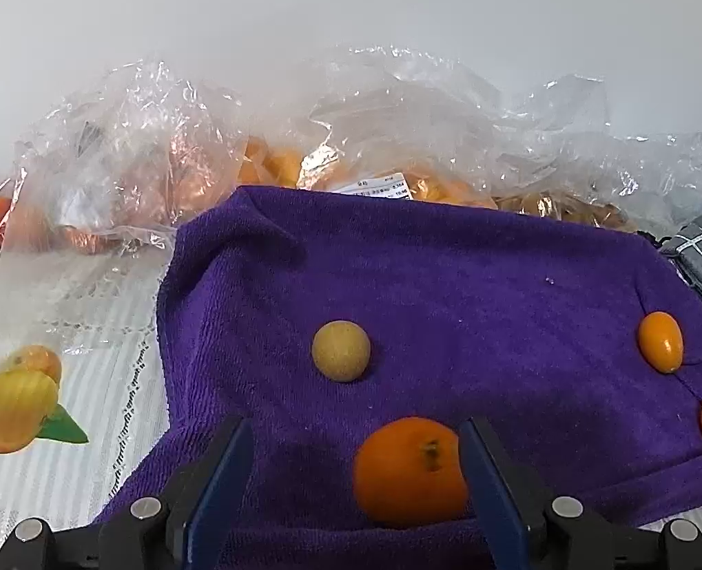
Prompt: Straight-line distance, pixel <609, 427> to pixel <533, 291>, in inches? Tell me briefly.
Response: About 4.4 in.

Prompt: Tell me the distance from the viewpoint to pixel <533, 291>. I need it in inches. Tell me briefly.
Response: About 10.5 in from the camera.

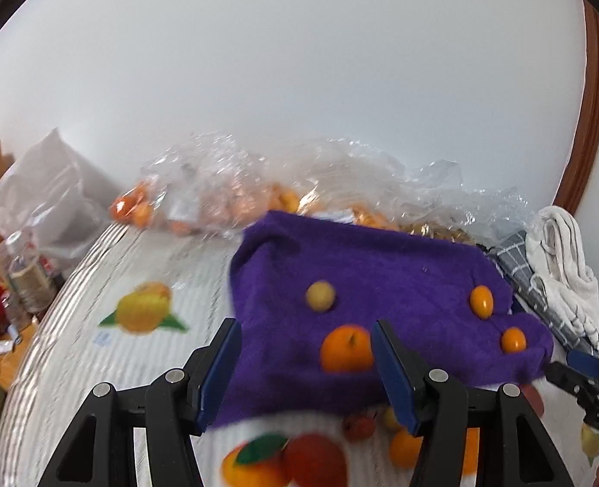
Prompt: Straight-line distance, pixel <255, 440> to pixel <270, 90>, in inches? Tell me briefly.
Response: About 16.4 in.

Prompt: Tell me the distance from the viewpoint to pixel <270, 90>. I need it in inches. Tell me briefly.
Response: About 13.8 in from the camera.

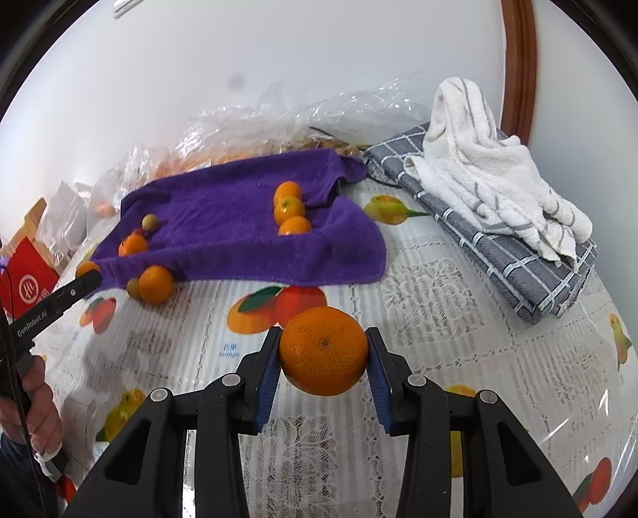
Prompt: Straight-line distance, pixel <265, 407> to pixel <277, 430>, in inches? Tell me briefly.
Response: About 3.1 in.

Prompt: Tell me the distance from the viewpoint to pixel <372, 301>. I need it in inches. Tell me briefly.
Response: About 7.4 in from the camera.

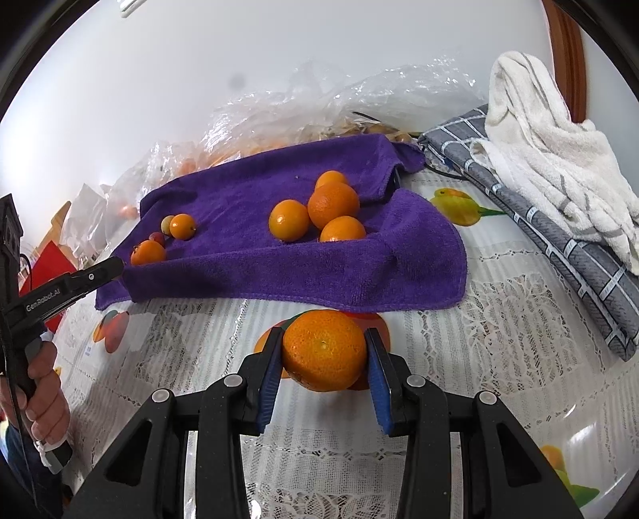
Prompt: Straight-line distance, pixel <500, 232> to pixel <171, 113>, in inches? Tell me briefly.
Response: About 23.0 in.

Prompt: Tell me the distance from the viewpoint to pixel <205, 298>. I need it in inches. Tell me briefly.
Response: About 7.3 in from the camera.

